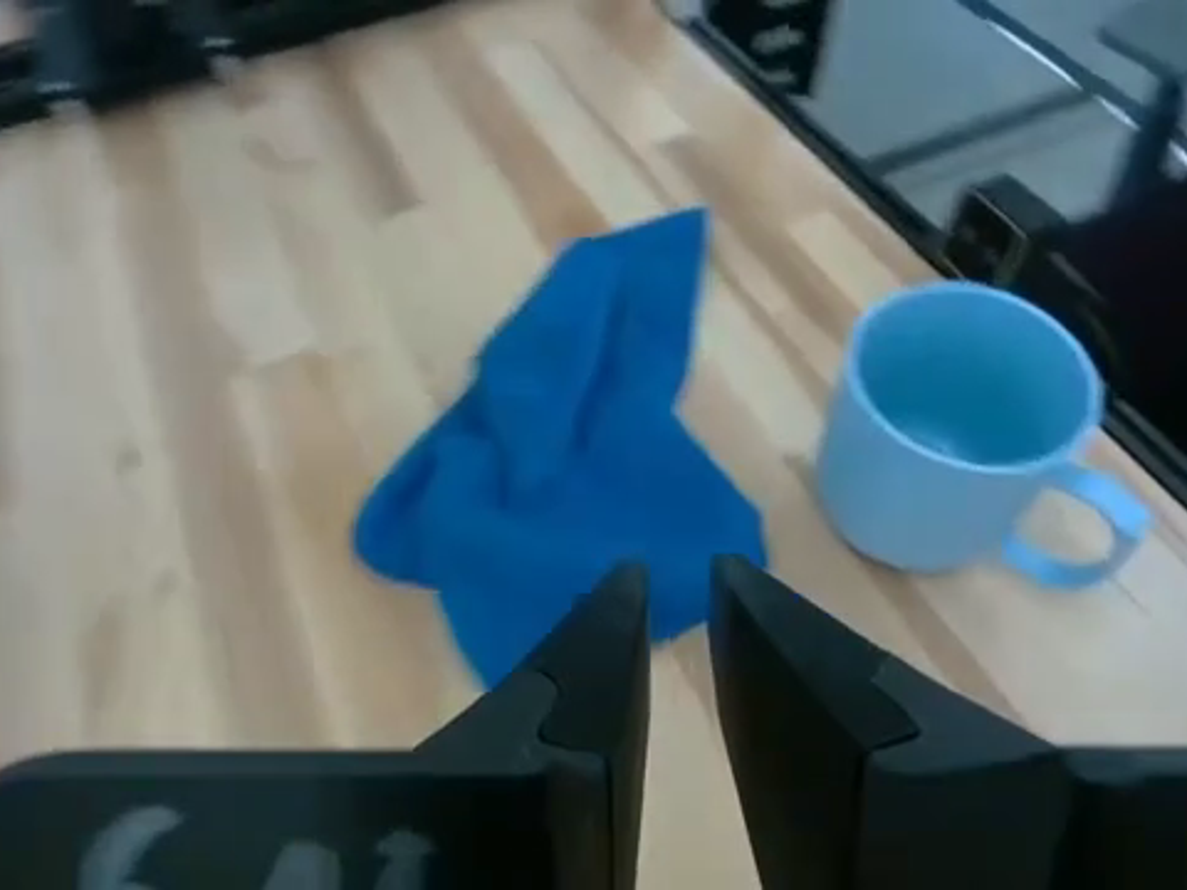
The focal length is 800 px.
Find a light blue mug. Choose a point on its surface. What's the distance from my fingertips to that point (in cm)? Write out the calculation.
Where the fingertips would meet: at (673, 593), depth ≈ 11.0 cm
Light blue mug: at (968, 396), depth ≈ 34.1 cm
Ahead = object depth - fingertip depth = 34.1 - 11.0 = 23.1 cm
Right of the fingertips ≈ 14.8 cm
Down from the fingertips ≈ -4.3 cm
Straight-line distance = sqrt(ahead^2 + right^2 + down^2) = sqrt(23.1^2 + 14.8^2 + (-4.3)^2) = 27.8 cm
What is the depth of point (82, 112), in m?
0.56
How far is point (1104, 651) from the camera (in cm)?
31.6
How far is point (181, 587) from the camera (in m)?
0.35
